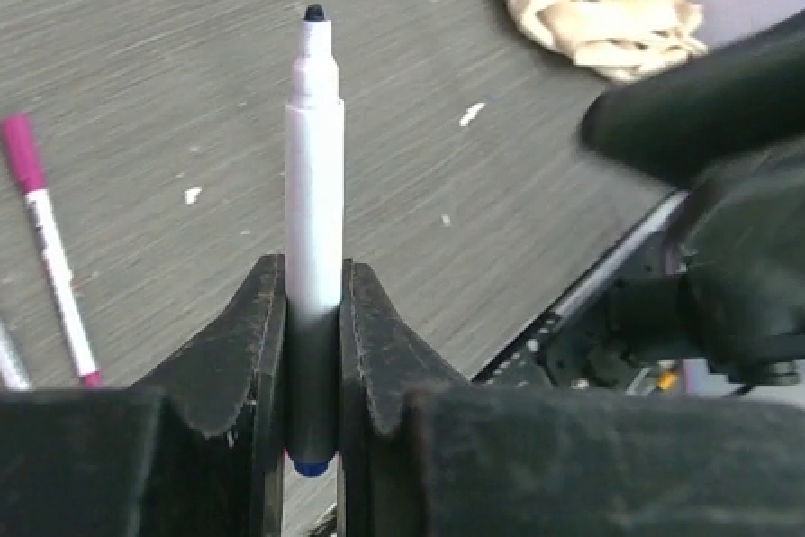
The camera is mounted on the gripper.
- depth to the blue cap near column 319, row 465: 11.8 centimetres
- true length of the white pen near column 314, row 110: 7.6 centimetres
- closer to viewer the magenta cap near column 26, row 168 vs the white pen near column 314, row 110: The white pen
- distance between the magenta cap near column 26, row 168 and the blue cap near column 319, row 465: 27.3 centimetres
